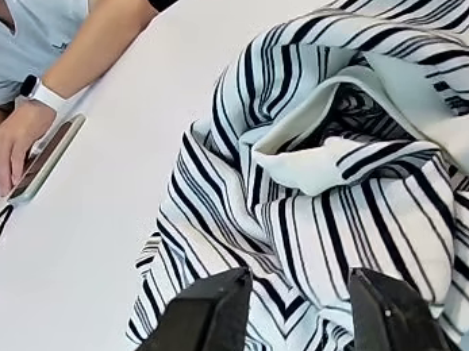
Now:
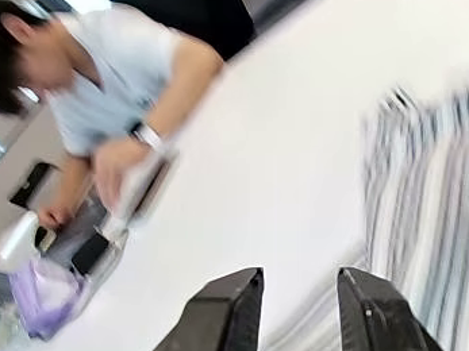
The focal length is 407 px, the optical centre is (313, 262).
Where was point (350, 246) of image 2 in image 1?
hidden
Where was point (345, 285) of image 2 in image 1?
on the gripper
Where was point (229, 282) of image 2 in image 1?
on the gripper
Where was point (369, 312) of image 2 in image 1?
on the gripper
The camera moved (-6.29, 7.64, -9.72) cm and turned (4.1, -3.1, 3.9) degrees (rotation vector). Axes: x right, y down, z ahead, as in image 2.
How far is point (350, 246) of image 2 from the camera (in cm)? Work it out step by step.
In image 1: hidden, so can't triangulate
Depth by eye ≈ 29.8 cm
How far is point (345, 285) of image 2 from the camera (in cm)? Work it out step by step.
In image 1: it moves with the camera, so can't triangulate
Depth by eye ≈ 8.8 cm
